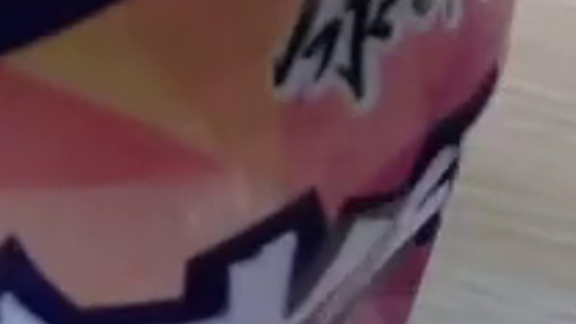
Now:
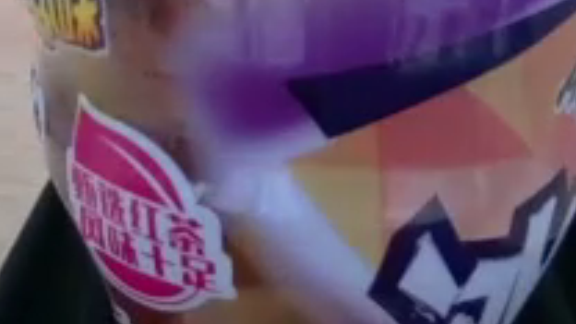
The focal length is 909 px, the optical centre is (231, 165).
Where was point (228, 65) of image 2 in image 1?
moved
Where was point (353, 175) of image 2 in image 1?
moved
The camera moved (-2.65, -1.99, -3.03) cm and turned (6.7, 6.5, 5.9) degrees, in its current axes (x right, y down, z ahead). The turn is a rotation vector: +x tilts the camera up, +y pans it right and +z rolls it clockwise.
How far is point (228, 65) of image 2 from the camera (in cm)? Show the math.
In image 1: it moved, so can't triangulate
Estimated depth ≈ 6.6 cm
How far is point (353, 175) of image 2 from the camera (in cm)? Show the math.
In image 1: it moved, so can't triangulate
Estimated depth ≈ 7.1 cm
